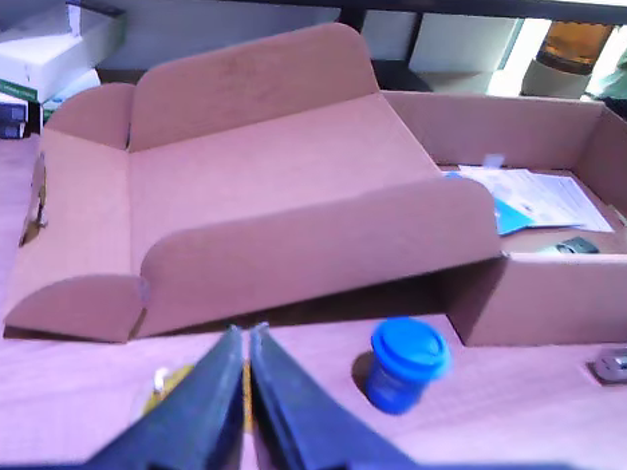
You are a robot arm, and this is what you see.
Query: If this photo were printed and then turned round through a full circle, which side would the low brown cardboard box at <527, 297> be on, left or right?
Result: Right
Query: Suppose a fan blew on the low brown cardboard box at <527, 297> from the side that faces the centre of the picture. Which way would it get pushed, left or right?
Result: Right
